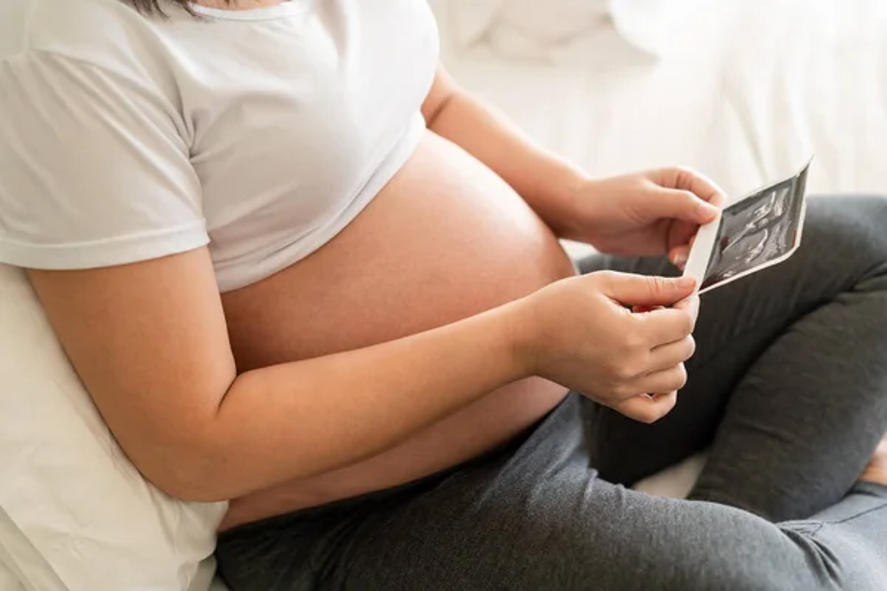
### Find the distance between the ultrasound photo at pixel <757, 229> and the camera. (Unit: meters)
0.810 m.

